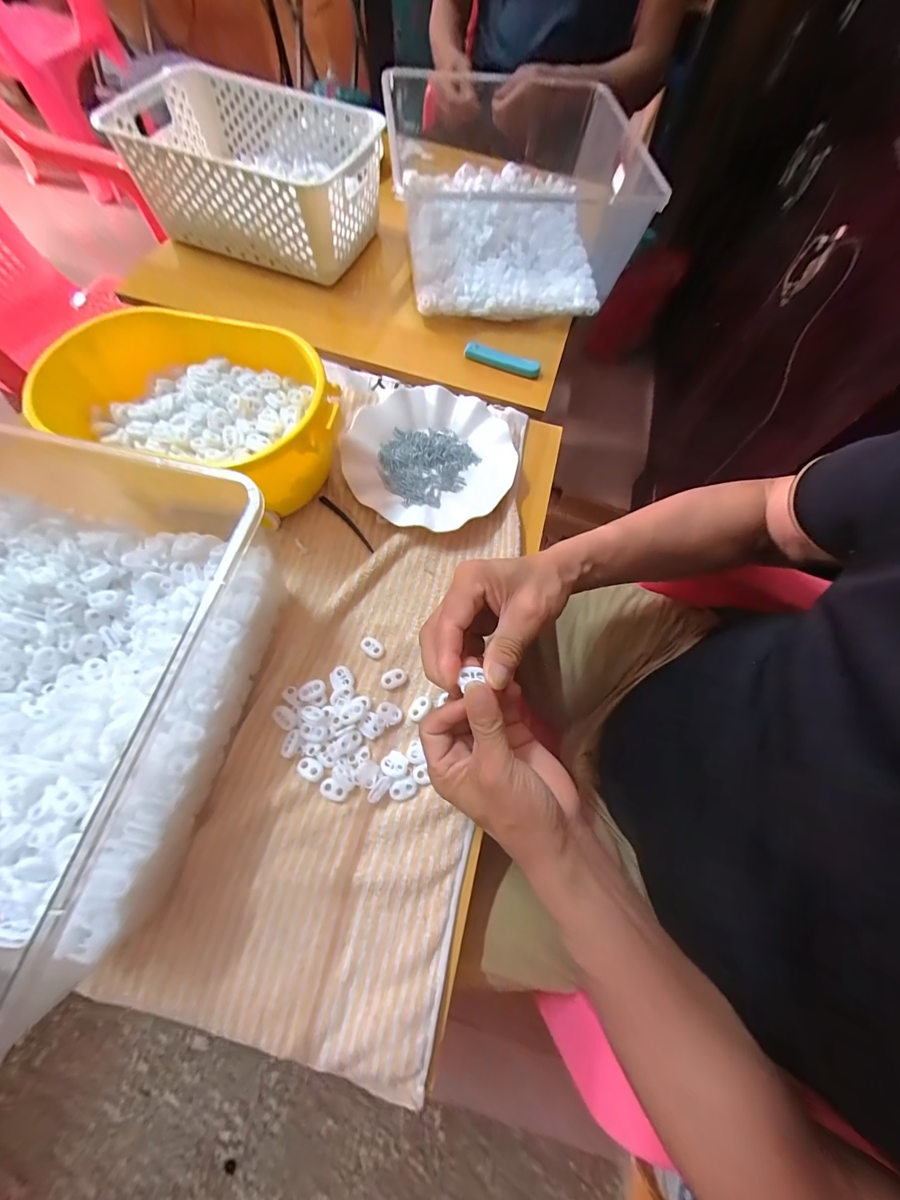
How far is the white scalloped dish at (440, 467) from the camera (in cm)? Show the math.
Edges: (340, 458), (518, 458)
Real size across the view ≈ 19.5 cm
Size in pixels = 518 − 340 = 178 px
Focal length ≈ 390 px
Distance = focal length × real size / size in pixels = 390 × 19.5 / 178 = 42.7 cm
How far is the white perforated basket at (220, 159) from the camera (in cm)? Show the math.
Edges: (90, 120), (379, 200)
Real size across the view ≈ 41.1 cm
Size in pixels = √((379 − 90)² + (200 − 120)²) = 300 px
Distance = focal length × real size / size in pixels = 390 × 41.1 / 300 = 53.4 cm
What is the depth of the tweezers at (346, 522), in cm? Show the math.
Edges: (320, 495), (374, 550)
Real size across the view ≈ 8.0 cm
Size in pixels = √((374 − 320)² + (550 − 495)²) = 77 px
Distance = focal length × real size / size in pixels = 390 × 8.0 / 77 = 40.5 cm
